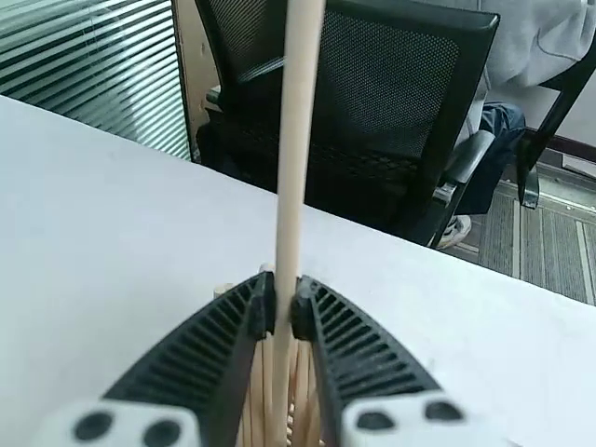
Q1. is the spot at (203,318) more distant from the lens than the spot at (559,342)
Format: JSON
A1. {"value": false}

Q2. Work out how far the spot at (132,184) is from the spot at (203,318). (Unit: centimeters) Format: JSON
A2. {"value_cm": 42.7}

Q3. In this photo, does the spot at (400,307) lie less than 20 centimetres from the point the shot was taken from? Format: JSON
A3. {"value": false}

Q4. How far away does the spot at (459,342) sit from the point where this was shot? (Unit: centimeters) Format: JSON
A4. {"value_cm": 38.0}

Q5. depth of the spot at (74,19) relative to the spot at (132,184), how much more
(Unit: centimeters) Format: JSON
A5. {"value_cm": 36.6}

Q6. What's the camera depth reading for the spot at (83,337)? (Unit: centimeters) Format: JSON
A6. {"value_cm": 35.3}

